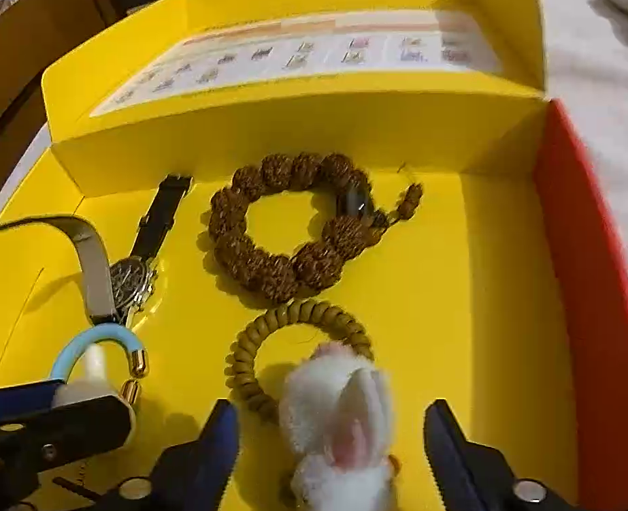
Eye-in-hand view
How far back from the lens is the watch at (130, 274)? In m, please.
About 0.211 metres from the camera.
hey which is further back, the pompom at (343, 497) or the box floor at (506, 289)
The farther one is the box floor.
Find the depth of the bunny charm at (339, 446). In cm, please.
9.6 centimetres from the camera.
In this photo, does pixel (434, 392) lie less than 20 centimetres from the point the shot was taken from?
Yes
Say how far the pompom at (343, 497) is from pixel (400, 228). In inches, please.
Roughly 5.4 inches.
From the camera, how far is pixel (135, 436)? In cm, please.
Around 16.0 centimetres.
